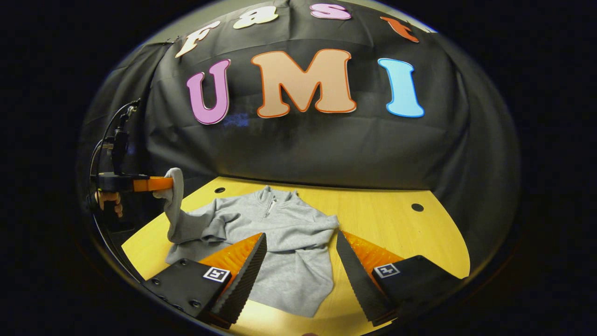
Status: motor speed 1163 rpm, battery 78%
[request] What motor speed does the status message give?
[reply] 1163 rpm
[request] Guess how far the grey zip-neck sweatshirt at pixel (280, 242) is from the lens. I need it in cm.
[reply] ~32.8 centimetres
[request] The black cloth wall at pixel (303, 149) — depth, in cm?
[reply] ~58.0 centimetres
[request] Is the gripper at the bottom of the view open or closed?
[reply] The gripper is open.
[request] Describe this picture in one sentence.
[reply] A gripper with orange and black fingers reaches over a grey sweatshirt on a yellow table, while another gripper holds one sleeve and colourful letters hang on a black cloth behind.
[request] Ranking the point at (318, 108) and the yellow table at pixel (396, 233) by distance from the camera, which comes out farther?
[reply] The point at (318, 108)
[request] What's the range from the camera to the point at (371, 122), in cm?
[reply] ~48.0 centimetres
